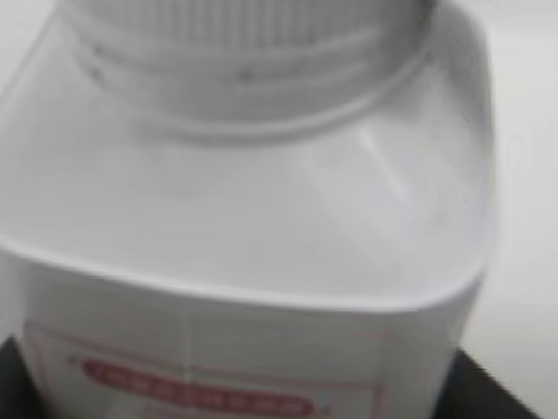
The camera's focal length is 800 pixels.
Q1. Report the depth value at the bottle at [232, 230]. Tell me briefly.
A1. Somewhere near 7.6 centimetres.

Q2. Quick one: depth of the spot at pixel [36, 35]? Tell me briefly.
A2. The camera is 22.6 centimetres from the spot at pixel [36, 35].

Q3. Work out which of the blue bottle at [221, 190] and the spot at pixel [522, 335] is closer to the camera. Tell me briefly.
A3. I don't see a blue bottle.

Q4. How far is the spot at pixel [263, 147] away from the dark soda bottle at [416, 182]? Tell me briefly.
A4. I can't see the dark soda bottle here.

